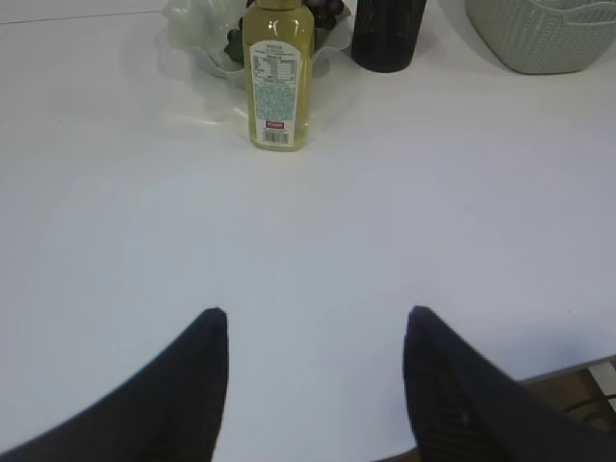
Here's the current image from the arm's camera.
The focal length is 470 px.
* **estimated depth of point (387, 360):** 359 mm
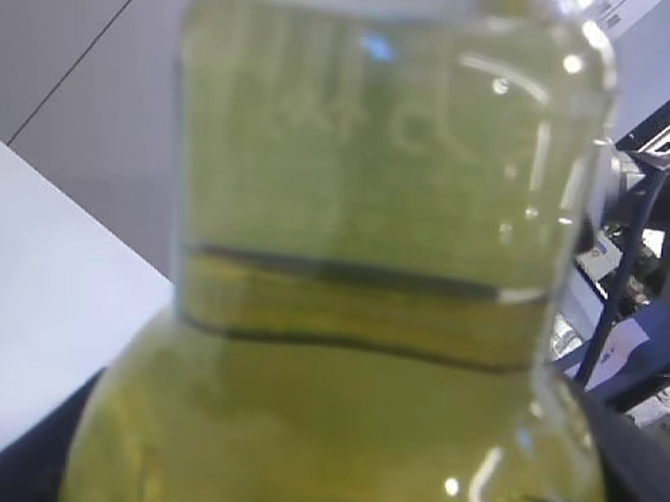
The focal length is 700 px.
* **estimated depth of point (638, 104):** 3285 mm
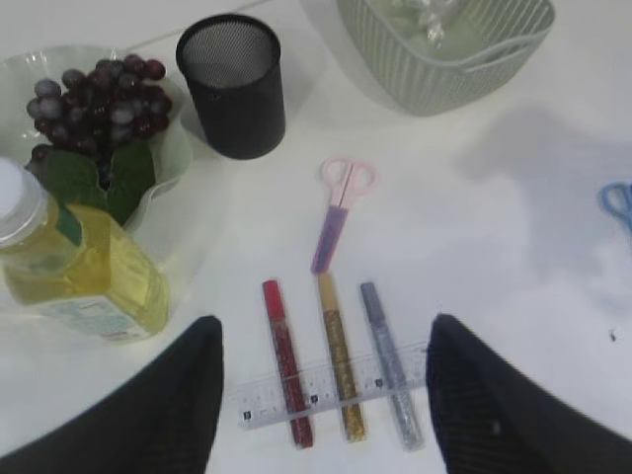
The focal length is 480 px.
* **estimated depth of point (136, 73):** 405 mm
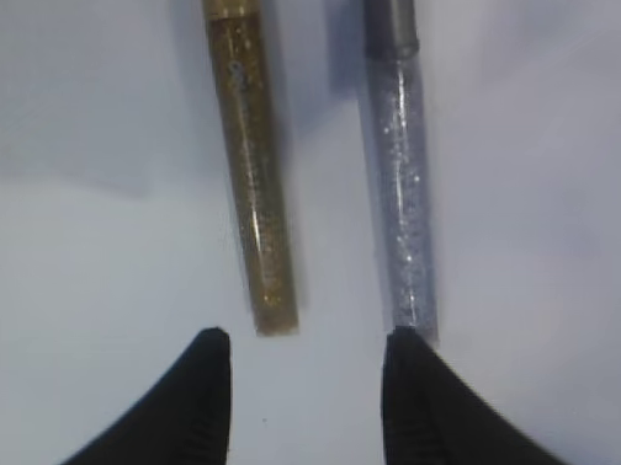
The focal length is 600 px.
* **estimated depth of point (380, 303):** 201 mm
